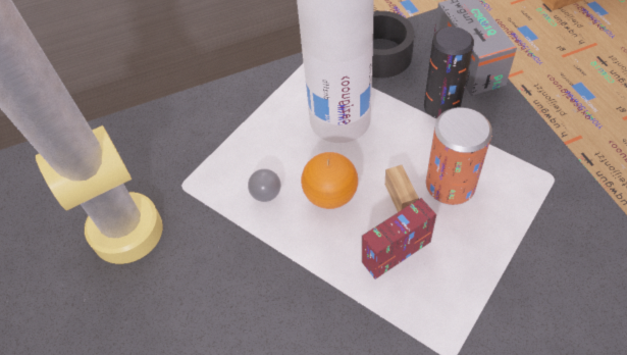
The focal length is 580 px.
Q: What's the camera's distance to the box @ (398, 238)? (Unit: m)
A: Around 0.640 m.
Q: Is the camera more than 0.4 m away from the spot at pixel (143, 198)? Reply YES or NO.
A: YES
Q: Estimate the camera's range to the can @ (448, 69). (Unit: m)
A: Roughly 0.732 m.
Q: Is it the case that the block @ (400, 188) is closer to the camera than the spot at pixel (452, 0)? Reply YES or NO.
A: YES
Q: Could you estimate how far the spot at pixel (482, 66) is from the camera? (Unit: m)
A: Depth: 0.795 m.
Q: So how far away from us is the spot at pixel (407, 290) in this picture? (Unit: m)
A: I'd estimate 0.678 m.
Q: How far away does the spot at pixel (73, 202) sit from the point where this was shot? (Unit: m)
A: Looks like 0.611 m.
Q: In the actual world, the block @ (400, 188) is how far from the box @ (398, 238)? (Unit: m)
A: Looks like 0.094 m.
